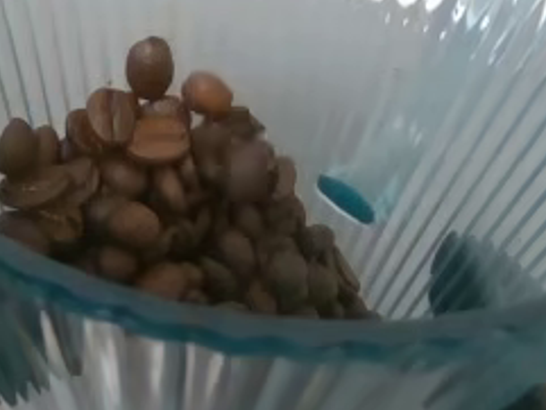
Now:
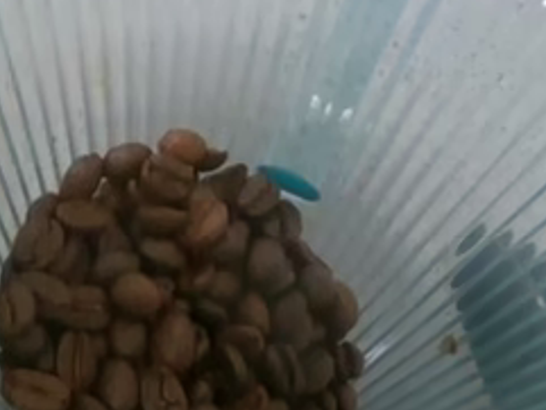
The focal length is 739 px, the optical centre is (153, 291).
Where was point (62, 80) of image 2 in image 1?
hidden
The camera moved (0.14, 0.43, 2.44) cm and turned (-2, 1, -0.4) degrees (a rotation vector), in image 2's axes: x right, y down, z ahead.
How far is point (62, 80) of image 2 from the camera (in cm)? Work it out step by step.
Same point in image 1: hidden, so can't triangulate
Estimated depth ≈ 13.2 cm
